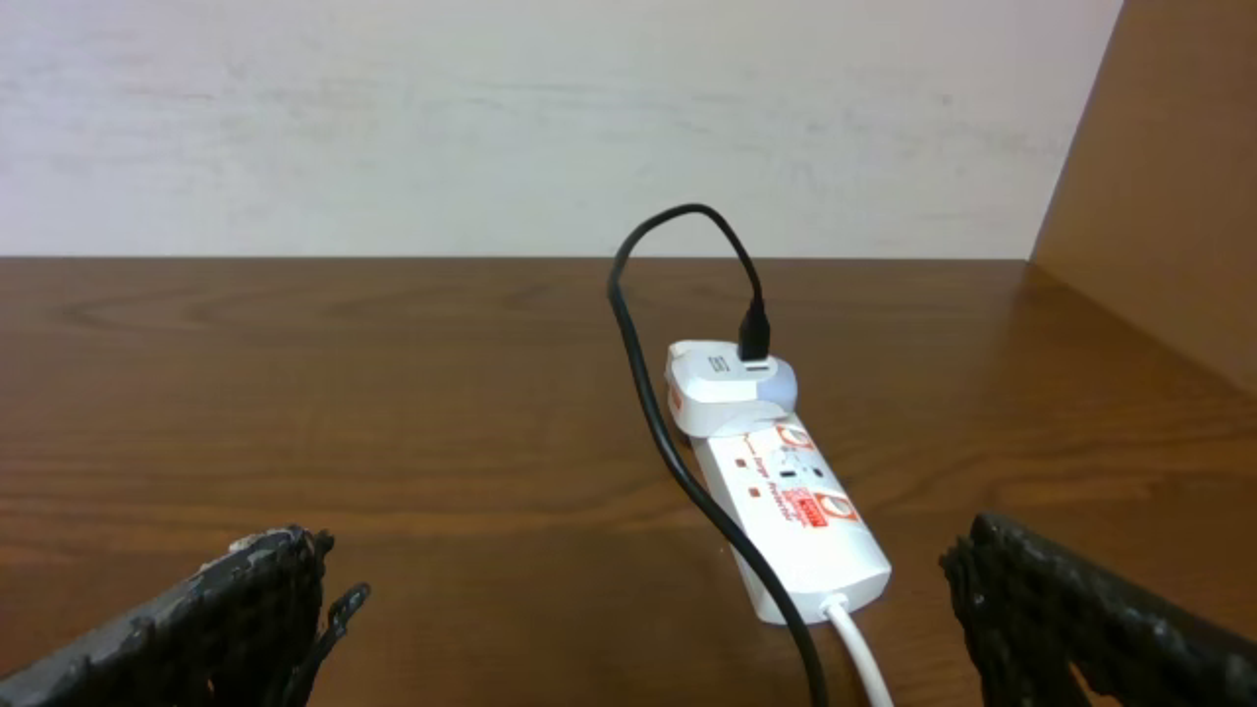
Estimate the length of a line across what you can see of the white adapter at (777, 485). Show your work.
True size ≈ 15.4 cm
Edge pixels: (705, 342), (836, 601)
Size in pixels = √((836 - 705)² + (601 - 342)²) = 290 px
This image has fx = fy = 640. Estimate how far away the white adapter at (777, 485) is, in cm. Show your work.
Depth = focal length × true size / size in pixels = 640 × 15.4 / 290 = 34.0 cm
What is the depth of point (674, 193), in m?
0.611
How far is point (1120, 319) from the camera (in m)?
0.587
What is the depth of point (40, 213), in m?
0.539
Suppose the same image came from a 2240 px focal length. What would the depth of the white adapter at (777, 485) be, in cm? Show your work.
Depth = focal length × true size / size in pixels = 2240 × 15.4 / 290 = 119.0 cm
